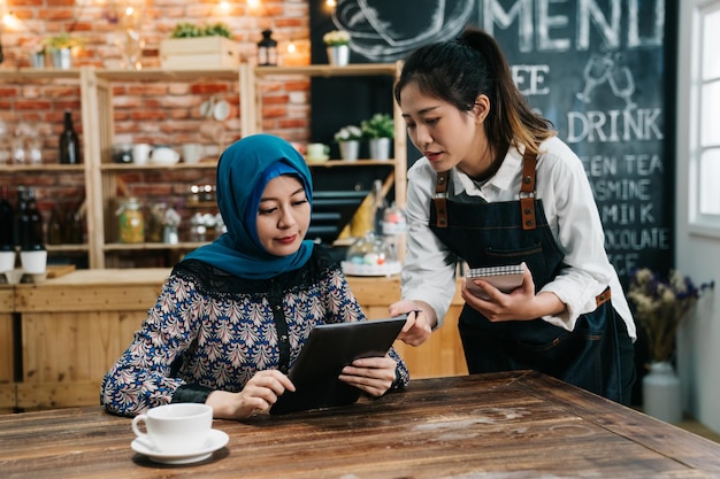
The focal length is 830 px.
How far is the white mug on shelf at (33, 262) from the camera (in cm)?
397.7
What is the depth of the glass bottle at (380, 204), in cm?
480.9
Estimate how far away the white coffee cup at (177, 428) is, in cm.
138.1
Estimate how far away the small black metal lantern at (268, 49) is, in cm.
473.0
